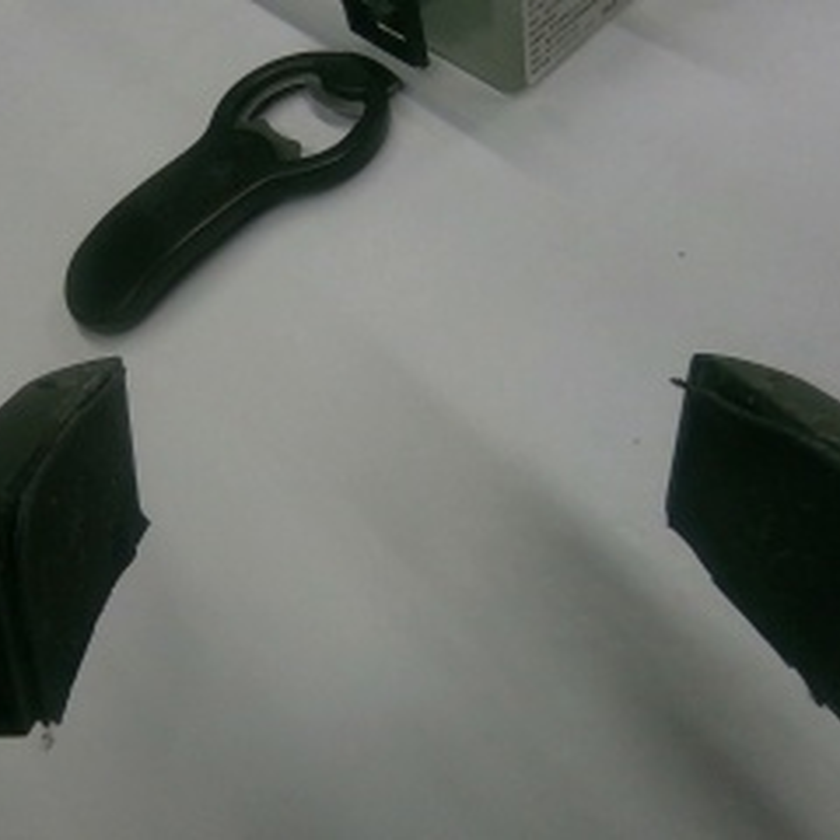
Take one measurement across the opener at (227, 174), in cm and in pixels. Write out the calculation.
Real span ≈ 9.7 cm
Edge pixels: (68, 285), (385, 66)
Apparent span = √((385 − 68)² + (285 − 66)²) = 385 px
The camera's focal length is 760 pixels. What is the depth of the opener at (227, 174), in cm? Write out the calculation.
Depth = focal length × real span / apparent span = 760 × 9.7 / 385 = 19.1 cm
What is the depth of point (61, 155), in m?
0.22
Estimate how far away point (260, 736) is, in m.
0.13
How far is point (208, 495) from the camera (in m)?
0.16
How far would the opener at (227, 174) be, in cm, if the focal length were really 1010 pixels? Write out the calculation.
Depth = focal length × real span / apparent span = 1010 × 9.7 / 385 = 25.4 cm
